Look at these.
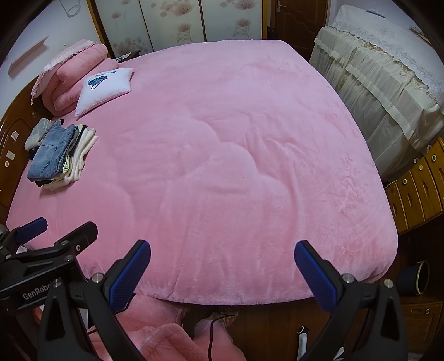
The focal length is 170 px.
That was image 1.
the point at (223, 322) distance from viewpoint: 59.8 centimetres
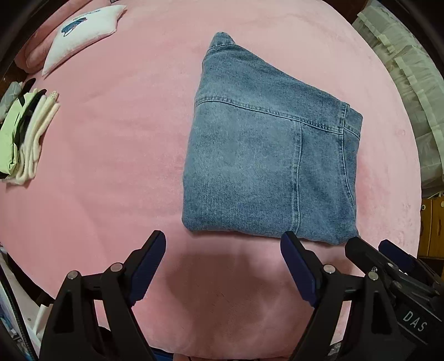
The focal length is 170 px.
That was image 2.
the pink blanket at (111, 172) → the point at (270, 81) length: 31.9 centimetres
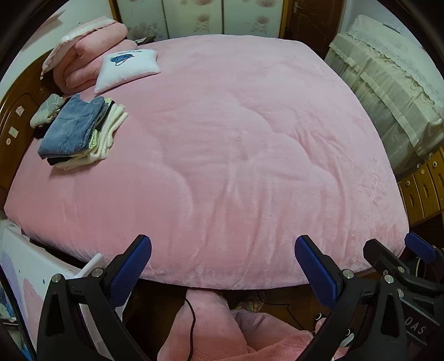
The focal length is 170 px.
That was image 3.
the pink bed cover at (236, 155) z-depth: 46.9 centimetres
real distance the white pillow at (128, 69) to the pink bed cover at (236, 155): 80.5 centimetres
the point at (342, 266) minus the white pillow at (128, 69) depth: -32.1 centimetres
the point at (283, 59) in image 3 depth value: 77.6 centimetres
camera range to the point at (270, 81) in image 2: 25.5 centimetres
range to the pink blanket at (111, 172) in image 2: 24.3 centimetres
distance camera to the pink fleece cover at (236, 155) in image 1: 47.9 centimetres
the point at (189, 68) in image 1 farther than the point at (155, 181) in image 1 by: 36.9 centimetres
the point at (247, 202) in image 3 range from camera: 40.8 centimetres
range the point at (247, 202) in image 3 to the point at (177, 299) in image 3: 74.7 centimetres
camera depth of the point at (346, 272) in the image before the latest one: 20.7 centimetres
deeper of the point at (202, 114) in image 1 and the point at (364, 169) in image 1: the point at (202, 114) in image 1
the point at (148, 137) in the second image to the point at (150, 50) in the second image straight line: 27.7 centimetres
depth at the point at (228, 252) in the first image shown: 35.0 centimetres
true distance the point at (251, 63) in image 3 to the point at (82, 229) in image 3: 105.0 centimetres
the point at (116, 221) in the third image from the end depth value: 40.7 centimetres
